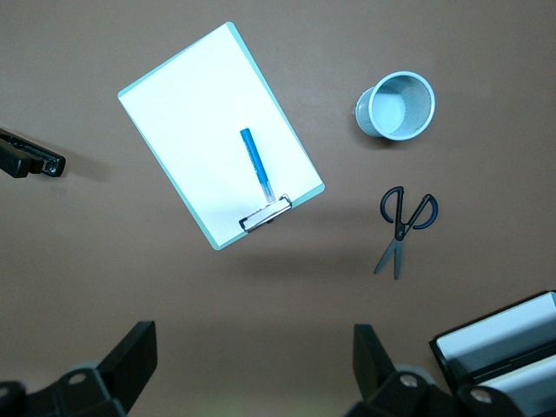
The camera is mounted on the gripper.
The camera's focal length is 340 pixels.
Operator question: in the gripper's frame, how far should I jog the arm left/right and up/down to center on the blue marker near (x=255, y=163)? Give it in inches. Go 1.0 inches left and 3.5 inches up.
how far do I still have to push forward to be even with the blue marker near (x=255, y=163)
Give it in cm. Approx. 39.7 centimetres.
